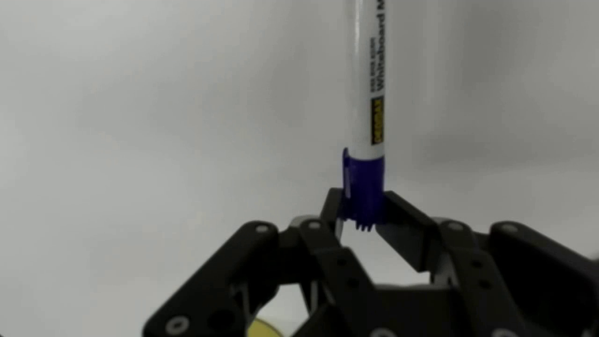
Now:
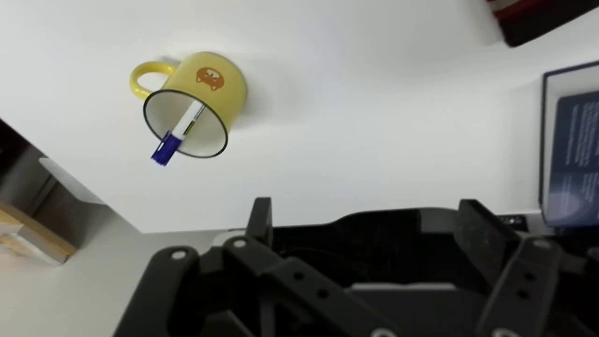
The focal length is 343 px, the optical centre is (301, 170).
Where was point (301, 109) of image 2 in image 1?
out of view
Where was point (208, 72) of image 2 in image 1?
out of view
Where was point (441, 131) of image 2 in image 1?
out of view
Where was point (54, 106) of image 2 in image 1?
out of view
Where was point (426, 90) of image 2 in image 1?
out of view
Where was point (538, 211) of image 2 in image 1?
out of view
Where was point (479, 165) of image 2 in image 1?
out of view
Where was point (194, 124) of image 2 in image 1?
out of view
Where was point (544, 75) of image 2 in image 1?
out of view
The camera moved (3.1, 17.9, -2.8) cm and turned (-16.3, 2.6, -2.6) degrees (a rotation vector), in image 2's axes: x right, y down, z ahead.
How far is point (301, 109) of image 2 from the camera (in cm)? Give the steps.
In image 1: out of view, so can't triangulate
Estimated depth ~ 44.1 cm
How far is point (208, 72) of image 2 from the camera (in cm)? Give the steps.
In image 1: out of view, so can't triangulate
Estimated depth ~ 37.8 cm
